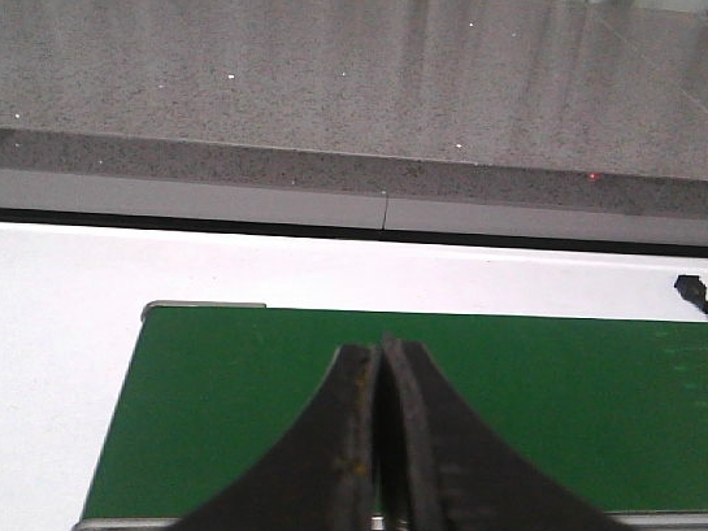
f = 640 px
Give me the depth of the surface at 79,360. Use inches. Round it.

19 inches

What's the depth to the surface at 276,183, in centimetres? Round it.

59 centimetres

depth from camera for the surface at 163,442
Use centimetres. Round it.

35 centimetres

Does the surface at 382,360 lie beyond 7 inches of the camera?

nope

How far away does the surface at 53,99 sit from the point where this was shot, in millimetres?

593 millimetres

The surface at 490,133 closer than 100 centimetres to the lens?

yep

